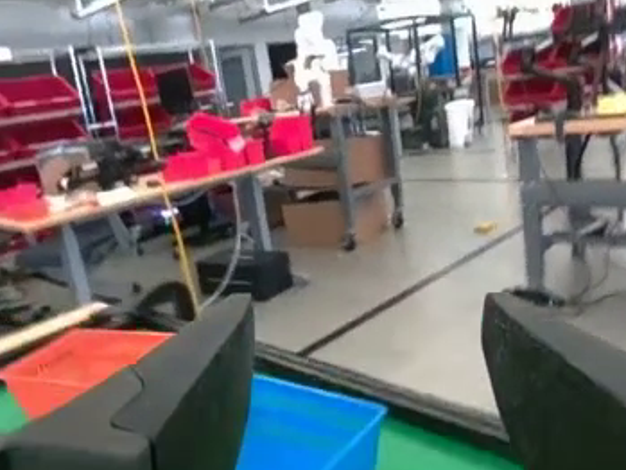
Taking 800 cm as the threshold, is point column 354, row 275 beyond it from the camera?
no
What's the depth of point column 379, row 169 in this frame?
about 402 cm
Calculate the distance from point column 74, row 269 to point column 354, row 275.
about 158 cm
Which one's further back, point column 603, row 329 or point column 74, row 269?
point column 74, row 269
Quick one: depth of point column 463, row 365?
about 233 cm
I need to know: is point column 619, row 311 over 500 cm from the camera?
no
How far is point column 223, row 26 from me, looking through this camera?
about 499 cm
Measure the straight-line distance from point column 619, row 311 to point column 223, row 26.
about 389 cm
